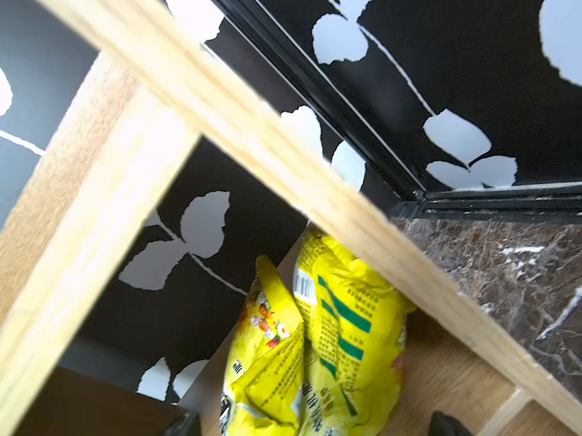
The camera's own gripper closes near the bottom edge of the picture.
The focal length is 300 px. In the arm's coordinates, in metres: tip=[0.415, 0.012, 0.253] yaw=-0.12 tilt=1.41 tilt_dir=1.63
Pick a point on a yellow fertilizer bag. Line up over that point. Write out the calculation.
Yellow fertilizer bag: pixel (317, 351)
Going straight down, the gripper lands at: (311, 427)
Gap right in the image ≈ -0.019 m
Gap up in the image ≈ 0.043 m
Image right, in the arm's axes = (cos(yaw), sin(yaw)) = (cos(-0.12), sin(-0.12)) = (0.993, -0.120)
Image up, in the arm's axes = (-sin(yaw), cos(yaw)) = (0.120, 0.993)
Move = gap right × image right + gap up × image up = -0.019 × (0.993, -0.120) + 0.043 × (0.120, 0.993) = (-0.014, 0.045) m
Target = tip + move = (0.415, 0.012) + (-0.014, 0.045) = (0.401, 0.057) m
Length of the move = √((-0.014)² + 0.045²) = 0.047 m
Lined up already (within 0.02 m)? 0.047 ≥ 0.02, so no
